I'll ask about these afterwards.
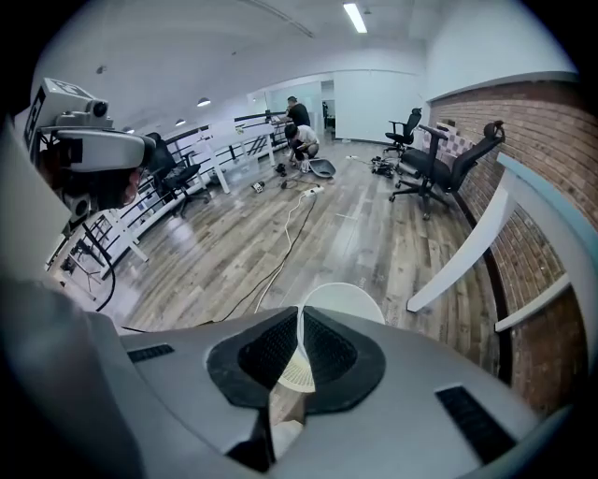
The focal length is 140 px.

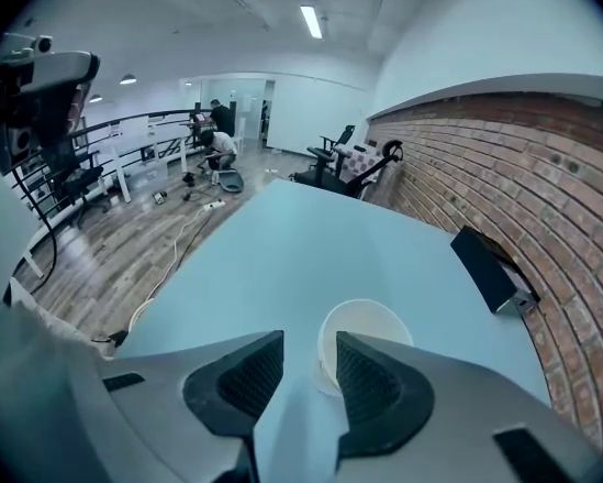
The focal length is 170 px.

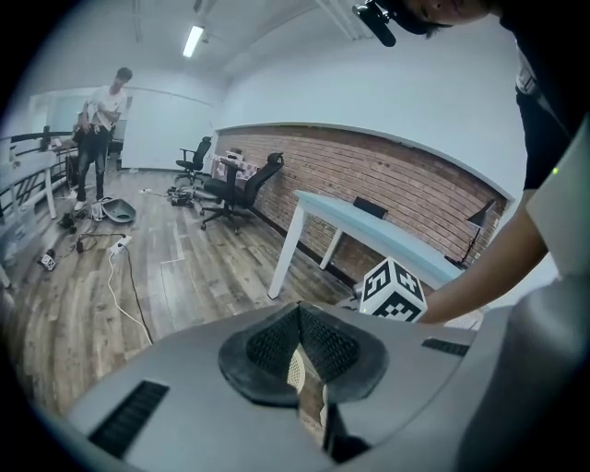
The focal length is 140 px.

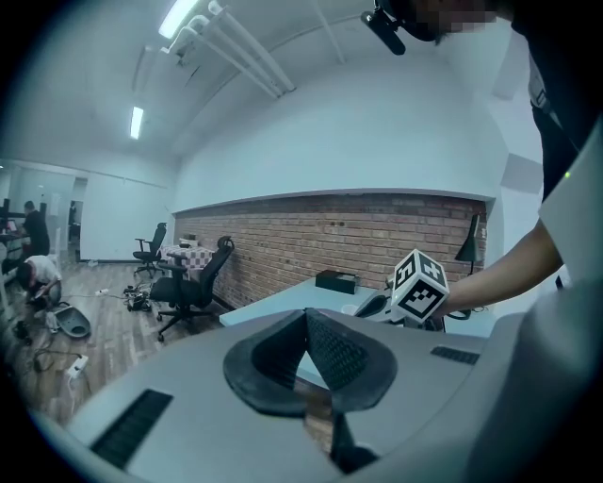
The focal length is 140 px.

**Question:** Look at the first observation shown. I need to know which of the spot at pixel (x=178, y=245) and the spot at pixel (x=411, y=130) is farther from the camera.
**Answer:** The spot at pixel (x=411, y=130).

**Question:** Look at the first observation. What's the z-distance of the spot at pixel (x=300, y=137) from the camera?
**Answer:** 1.92 m.

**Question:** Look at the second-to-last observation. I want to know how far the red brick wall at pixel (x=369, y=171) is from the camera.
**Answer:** 1.13 m.

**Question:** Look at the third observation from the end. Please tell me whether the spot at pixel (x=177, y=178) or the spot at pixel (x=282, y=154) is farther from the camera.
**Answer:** The spot at pixel (x=282, y=154).

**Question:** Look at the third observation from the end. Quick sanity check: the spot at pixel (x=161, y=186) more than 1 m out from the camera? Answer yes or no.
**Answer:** Yes.

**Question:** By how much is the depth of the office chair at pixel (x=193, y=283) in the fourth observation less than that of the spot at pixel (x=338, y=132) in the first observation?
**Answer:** 2.32 m.

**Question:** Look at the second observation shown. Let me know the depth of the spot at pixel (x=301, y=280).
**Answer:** 0.22 m.

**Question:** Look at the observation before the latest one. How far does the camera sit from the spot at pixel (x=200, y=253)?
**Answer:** 1.07 m.

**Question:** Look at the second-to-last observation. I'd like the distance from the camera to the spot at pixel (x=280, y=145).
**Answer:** 1.79 m.

